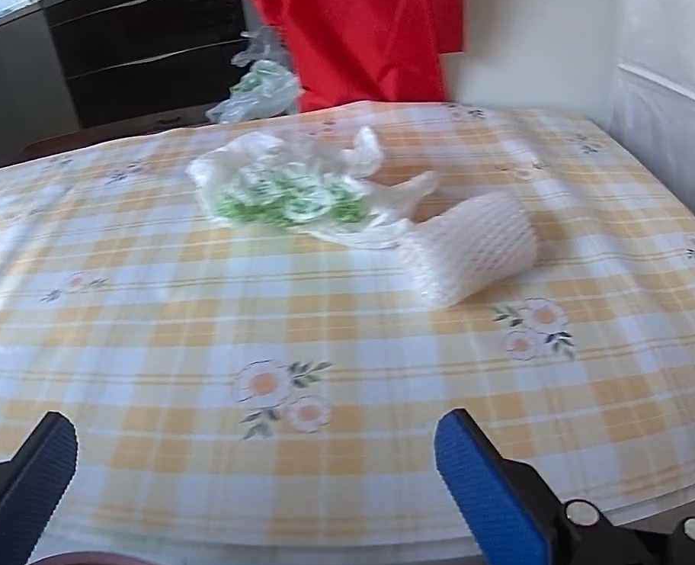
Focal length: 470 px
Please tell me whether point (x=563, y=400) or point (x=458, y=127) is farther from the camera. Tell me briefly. Checking point (x=563, y=400) against point (x=458, y=127), the farther from the camera turns out to be point (x=458, y=127).
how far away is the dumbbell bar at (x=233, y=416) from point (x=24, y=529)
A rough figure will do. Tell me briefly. I can't tell, because I don't see any dumbbell bar.
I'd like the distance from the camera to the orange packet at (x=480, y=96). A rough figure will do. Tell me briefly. I can't tell, because I don't see any orange packet.
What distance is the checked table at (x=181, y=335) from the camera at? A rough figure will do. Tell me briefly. From the lens, the checked table at (x=181, y=335) is about 34 cm away.
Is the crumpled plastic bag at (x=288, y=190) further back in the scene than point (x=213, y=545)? Yes
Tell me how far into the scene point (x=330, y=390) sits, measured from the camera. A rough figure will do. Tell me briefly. The z-distance from the camera to point (x=330, y=390) is 30 cm.
